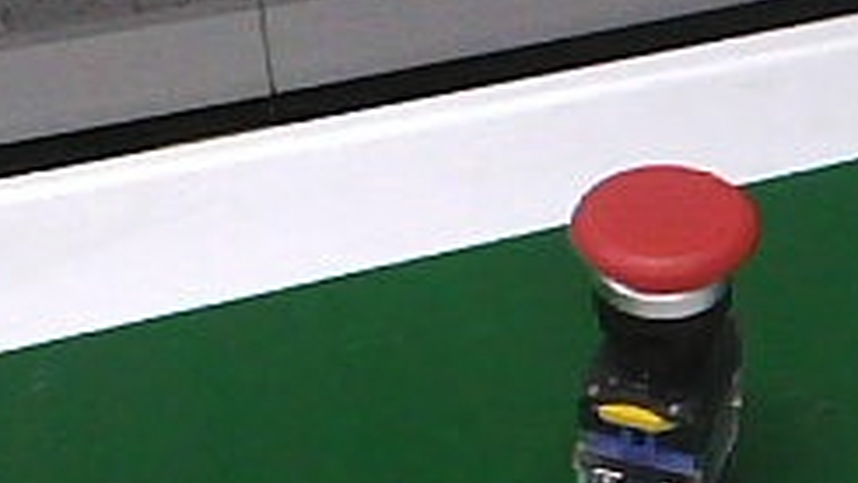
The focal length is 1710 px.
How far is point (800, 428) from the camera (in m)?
0.408
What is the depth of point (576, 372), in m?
0.429
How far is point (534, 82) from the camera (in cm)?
65.0
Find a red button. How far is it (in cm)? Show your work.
Position in the image: (667, 229)
Edge pixels: (572, 231), (761, 231)
Size in pixels = 761 − 572 = 189 px
Actual size ≈ 3.7 cm
Distance from the camera = focal length × actual size ÷ size in pixels = 1710 × 3.7 ÷ 189 = 33.5 cm
